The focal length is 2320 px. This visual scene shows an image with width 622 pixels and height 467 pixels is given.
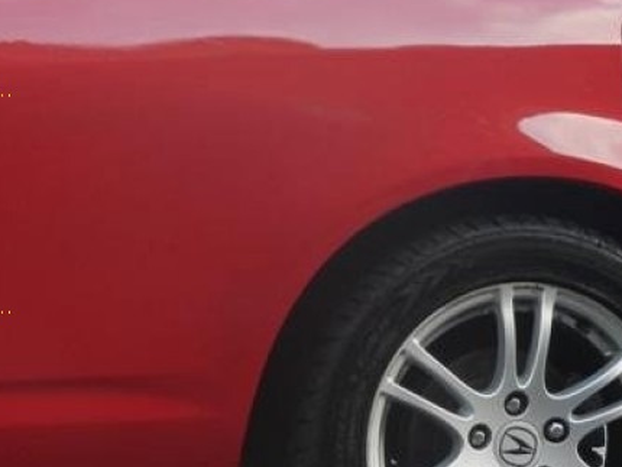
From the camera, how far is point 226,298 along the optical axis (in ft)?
11.7

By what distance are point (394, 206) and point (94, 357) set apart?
0.51m

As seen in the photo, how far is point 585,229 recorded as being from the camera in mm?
3739

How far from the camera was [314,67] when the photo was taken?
3592mm

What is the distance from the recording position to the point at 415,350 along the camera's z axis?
3.65 metres

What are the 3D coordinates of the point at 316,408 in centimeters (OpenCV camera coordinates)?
(1, 27, 361)

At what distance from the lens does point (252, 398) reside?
3616 millimetres

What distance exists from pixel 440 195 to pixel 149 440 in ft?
1.95

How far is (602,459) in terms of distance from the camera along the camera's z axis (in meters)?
3.79

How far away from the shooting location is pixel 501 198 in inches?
147

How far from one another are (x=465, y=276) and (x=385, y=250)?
13cm

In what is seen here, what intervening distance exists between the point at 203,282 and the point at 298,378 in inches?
8.9

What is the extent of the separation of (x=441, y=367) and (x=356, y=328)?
156mm

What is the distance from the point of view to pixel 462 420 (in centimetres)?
366

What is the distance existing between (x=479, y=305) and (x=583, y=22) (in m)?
0.48

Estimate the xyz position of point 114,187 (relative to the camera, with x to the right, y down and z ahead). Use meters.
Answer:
(-0.30, -0.07, 3.55)

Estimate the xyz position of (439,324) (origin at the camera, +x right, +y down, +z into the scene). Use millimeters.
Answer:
(202, 144, 3671)

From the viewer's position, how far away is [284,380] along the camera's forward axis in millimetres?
3683
